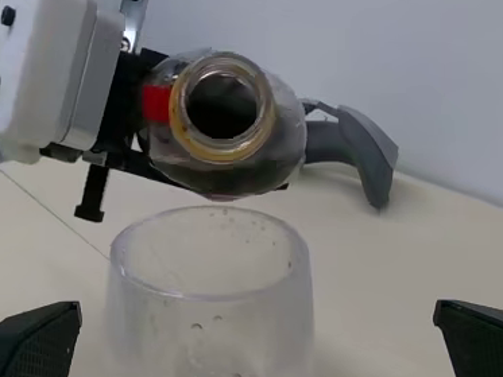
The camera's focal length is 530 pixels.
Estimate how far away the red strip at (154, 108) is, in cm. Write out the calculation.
True span ≈ 1.1 cm
Endpoints: (154, 121), (156, 86)
Span in the image = √((156 - 154)² + (121 - 86)²) = 35 px
Distance = focal length × true span / span in the image = 530 × 1.1 / 35 = 16.7 cm
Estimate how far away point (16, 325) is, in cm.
8.3
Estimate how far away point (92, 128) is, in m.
0.18
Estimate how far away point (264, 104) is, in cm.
16.2
